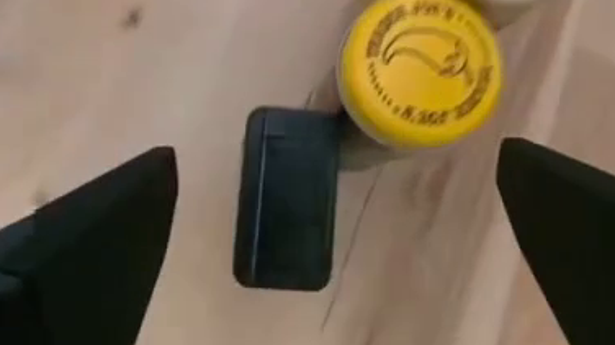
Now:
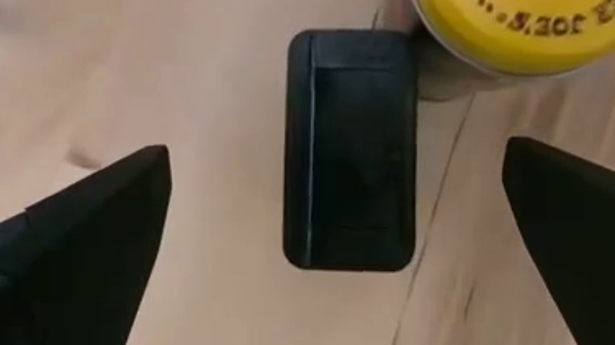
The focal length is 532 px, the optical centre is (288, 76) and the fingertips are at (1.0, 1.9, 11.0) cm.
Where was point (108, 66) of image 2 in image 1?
[79, 121]
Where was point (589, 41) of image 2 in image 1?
[450, 130]
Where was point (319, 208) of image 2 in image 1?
[263, 240]
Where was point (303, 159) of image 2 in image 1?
[253, 202]
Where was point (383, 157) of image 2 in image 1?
[311, 204]
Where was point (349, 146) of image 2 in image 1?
[287, 196]
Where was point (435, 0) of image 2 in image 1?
[355, 94]
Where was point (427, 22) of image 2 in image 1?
[348, 108]
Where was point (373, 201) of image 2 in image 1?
[303, 239]
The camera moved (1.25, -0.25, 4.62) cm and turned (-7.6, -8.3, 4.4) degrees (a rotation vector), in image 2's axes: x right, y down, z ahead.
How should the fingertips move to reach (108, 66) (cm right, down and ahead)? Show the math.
Same point in image 1: (79, 121)
Lens distortion: small
Corrected for the turn = (79, 121) rotated by (7.6, 8.3, -4.4) degrees = (166, 62)
Shift in x = 166 - 108 = 58 px
Pixels from centre = 166 - 288 = -122 px
Depth = (focal length * move right - pixels from centre * move ahead) / shift = (532 * 1.25 - (-122) * 4.62) / 58 = (665 - (-563.64)) / 58 = 1228.64 / 58 = 21.2 cm
Right of the camera = (x - centre x) * depth / focal length = (108 - 288) * 21.2 / 532 = -7.2 cm
Down from the camera = (y - centre y) * depth / focal length = (66 - 76) * 21.2 / 532 = -0.4 cm
From the fingertips = (right, down, depth) - fingertips = (-7.2, -0.4, 21.2) - (1.0, 1.9, 11.0) = (-8.2, -2.3, 10.2) cm
Would closing now pinch that exact spot? no
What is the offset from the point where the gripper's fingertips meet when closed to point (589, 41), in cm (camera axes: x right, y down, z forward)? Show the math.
Same point in image 1: (450, 130)
Lens distortion: small
Corrected for the turn = (450, 130) rotated by (7.6, 8.3, -4.4) degrees = (539, 44)
Shift in x = 539 - 589 = -50 px
Pixels from centre = 539 - 288 = 251 px
Depth = (focal length * move right - pixels from centre * move ahead) / shift = (532 * 1.25 - 251 * 4.62) / (-50) = (665 - 1159.62) / (-50) = -494.62 / (-50) = 9.9 cm
Right of the camera = (x - centre x) * depth / focal length = (589 - 288) * 9.9 / 532 = 5.6 cm
Down from the camera = (y - centre y) * depth / focal length = (41 - 76) * 9.9 / 532 = -0.7 cm
From the fingertips = (right, down, depth) - fingertips = (5.6, -0.7, 9.9) - (1.0, 1.9, 11.0) = (4.6, -2.6, -1.1) cm
Would closing now pinch that exact spot? no
